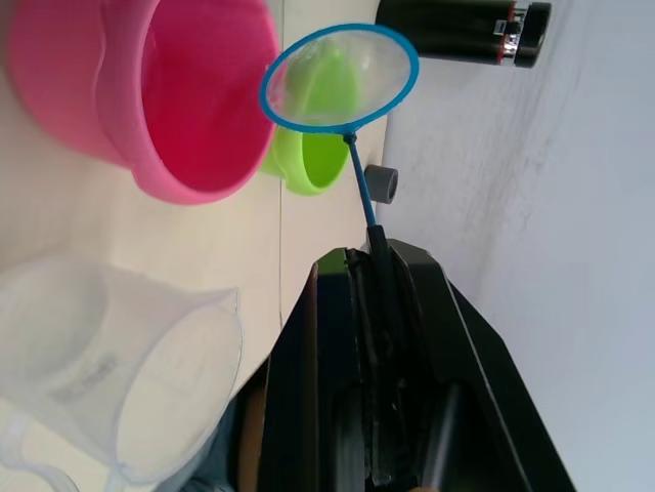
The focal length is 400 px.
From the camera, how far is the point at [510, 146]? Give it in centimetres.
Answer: 71.7cm.
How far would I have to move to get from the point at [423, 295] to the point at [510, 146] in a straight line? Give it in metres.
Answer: 0.745m.
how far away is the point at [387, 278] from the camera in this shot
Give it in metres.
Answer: 0.074m.
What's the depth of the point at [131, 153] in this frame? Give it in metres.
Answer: 0.157m.
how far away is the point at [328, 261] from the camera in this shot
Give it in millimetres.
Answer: 81mm.
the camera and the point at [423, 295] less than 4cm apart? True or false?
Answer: False.
